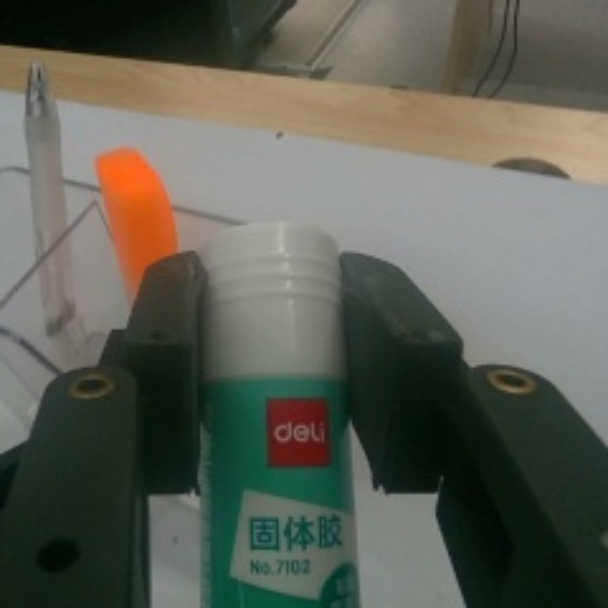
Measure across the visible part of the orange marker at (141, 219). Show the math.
Physical span: about 1.9 cm
Opposite edges: (109, 227), (171, 213)
Span in the image = sqrt((171 - 109)^2 + (227 - 213)^2) = 64 px
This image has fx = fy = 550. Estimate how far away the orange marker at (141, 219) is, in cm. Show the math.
Depth = focal length * physical span / span in the image = 550 * 1.9 / 64 = 16.3 cm
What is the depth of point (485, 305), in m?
0.256
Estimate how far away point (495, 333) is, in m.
0.245
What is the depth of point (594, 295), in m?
0.250
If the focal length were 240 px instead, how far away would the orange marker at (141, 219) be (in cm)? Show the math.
Depth = focal length * physical span / span in the image = 240 * 1.9 / 64 = 7.1 cm
